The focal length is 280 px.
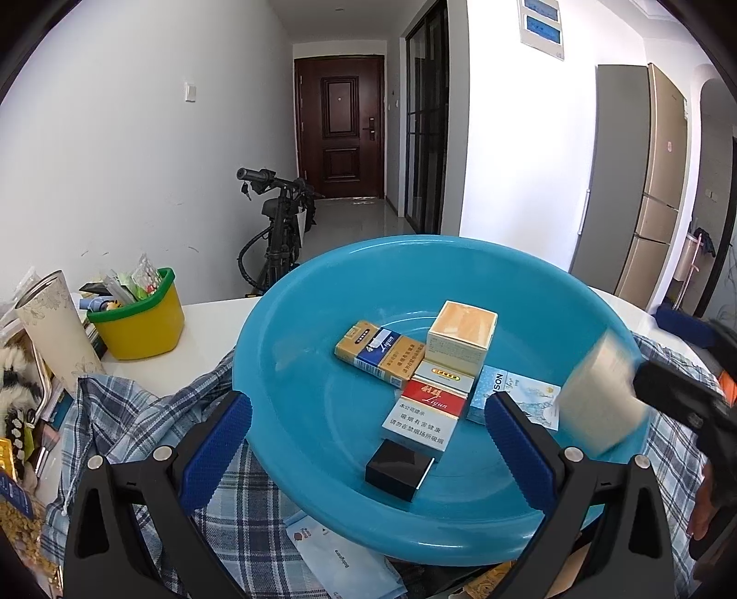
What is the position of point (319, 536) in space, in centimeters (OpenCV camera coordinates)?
(-3.2, 14.8, 14.2)

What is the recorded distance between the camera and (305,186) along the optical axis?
3.346 feet

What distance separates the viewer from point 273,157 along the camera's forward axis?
2269mm

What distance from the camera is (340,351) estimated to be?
0.292 m

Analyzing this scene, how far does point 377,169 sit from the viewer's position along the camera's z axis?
3698 mm

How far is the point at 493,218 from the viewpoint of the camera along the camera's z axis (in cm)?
144.0

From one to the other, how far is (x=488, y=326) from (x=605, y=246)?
1.745 metres

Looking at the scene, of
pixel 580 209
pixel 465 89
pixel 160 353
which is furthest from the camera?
pixel 580 209

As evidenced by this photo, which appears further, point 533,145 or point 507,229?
point 507,229

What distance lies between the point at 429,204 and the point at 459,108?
45.53 inches

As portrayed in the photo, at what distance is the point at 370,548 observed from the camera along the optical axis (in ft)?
0.293

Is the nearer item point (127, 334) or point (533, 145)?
point (127, 334)

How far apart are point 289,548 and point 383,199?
13.948 ft

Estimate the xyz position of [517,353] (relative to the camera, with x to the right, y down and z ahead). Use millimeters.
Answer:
(176, 49, 298)

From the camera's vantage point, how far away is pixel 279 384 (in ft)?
0.638

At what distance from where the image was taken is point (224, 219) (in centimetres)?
131.0

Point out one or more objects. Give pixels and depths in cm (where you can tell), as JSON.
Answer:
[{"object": "patterned cup", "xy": [58, 326]}, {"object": "red-and-white pack", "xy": [426, 408], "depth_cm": 22.6}, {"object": "blue plastic basin", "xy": [323, 322], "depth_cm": 29.2}, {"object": "yellow-and-blue cigarette pack", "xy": [378, 353], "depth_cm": 28.5}, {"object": "plaid shirt", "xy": [134, 415], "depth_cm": 19.8}, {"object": "blurred white box", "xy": [599, 396]}]

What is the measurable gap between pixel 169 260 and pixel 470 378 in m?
1.013
